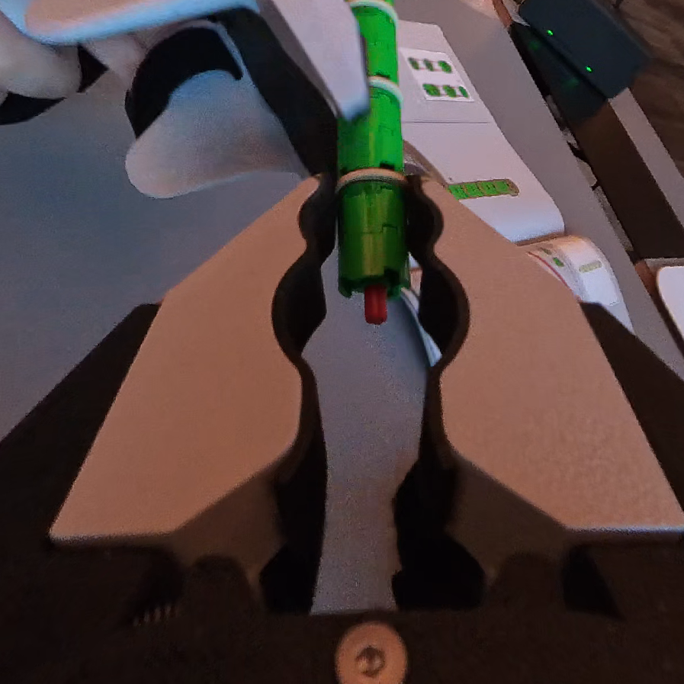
The surface at column 666, row 102 is at a depth of 2701 mm.
Of the green stalk at column 367, row 136 and the surface at column 360, row 411, the more remote from the camera is the surface at column 360, row 411.
Of the surface at column 338, row 334 and the surface at column 653, row 232, the shallower in depth is the surface at column 338, row 334.
Of the pair the surface at column 454, row 388 and the surface at column 133, row 36, the one farther out is the surface at column 133, row 36.
Relative to the camera, the surface at column 454, row 437 sits at a depth of 76 mm.
distance from the surface at column 653, row 232 to the surface at column 338, row 334 is roughly 341 mm
